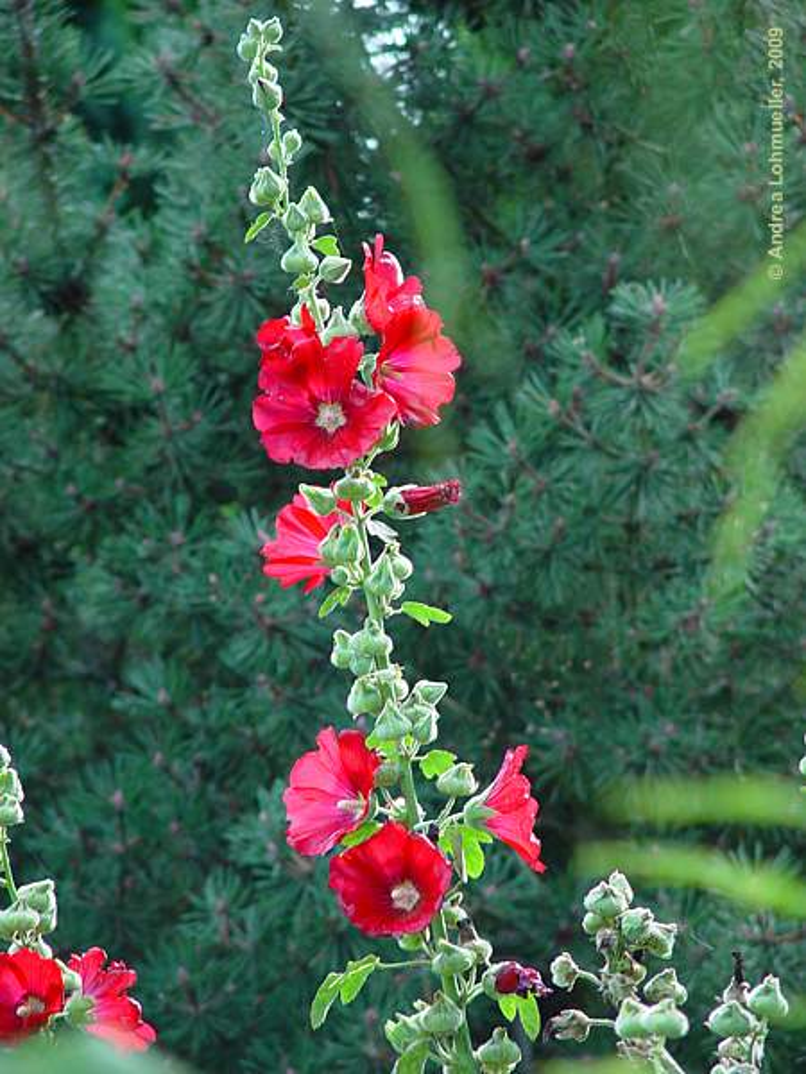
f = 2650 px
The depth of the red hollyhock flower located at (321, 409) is 1.7 metres.
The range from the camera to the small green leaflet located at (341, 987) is 1.7 metres.
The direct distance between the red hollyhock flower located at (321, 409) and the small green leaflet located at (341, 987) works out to 0.4 metres.
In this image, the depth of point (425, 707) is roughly 1.7 metres.
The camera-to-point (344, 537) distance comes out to 1.7 metres.
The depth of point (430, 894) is 1.6 metres.
